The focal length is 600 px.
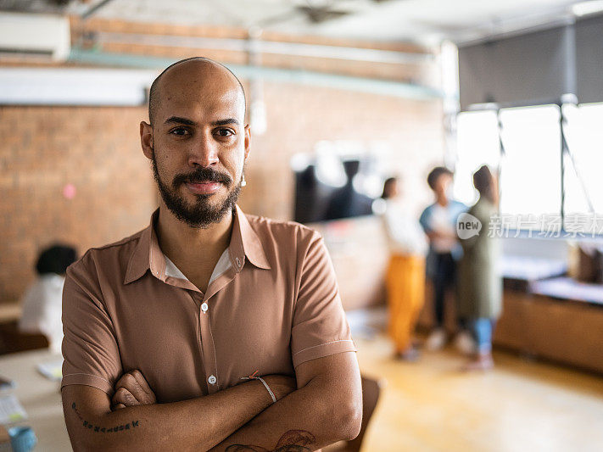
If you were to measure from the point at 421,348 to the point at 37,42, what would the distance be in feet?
14.7

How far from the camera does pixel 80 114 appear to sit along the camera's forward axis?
5368 mm

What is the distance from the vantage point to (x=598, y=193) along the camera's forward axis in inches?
121

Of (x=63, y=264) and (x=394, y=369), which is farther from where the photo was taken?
(x=394, y=369)

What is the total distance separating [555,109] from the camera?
9.98 feet

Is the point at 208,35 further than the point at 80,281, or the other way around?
the point at 208,35

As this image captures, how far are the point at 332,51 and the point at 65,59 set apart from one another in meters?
2.90

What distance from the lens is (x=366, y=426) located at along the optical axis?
2373 mm

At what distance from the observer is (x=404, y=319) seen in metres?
5.85

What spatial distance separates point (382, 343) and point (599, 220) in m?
3.76

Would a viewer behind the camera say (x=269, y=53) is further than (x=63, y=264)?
Yes

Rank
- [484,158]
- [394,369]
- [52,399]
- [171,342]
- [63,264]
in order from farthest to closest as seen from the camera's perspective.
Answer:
1. [394,369]
2. [63,264]
3. [484,158]
4. [52,399]
5. [171,342]

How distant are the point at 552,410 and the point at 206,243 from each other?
3.81 metres

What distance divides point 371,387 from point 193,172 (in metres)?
1.33

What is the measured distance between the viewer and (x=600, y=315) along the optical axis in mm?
4988

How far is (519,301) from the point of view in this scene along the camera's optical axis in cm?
564

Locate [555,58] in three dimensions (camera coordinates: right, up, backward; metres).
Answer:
(1.24, 0.81, -2.94)

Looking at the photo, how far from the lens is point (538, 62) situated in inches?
118

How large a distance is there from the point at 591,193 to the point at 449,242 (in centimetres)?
256

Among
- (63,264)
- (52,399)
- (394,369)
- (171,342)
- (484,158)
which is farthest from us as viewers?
(394,369)

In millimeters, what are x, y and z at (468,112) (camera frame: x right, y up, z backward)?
(894, 608, -3229)

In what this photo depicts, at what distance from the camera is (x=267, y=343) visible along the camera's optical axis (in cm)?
156

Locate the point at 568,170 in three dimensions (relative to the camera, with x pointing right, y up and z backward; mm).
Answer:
(1396, 293, -3149)
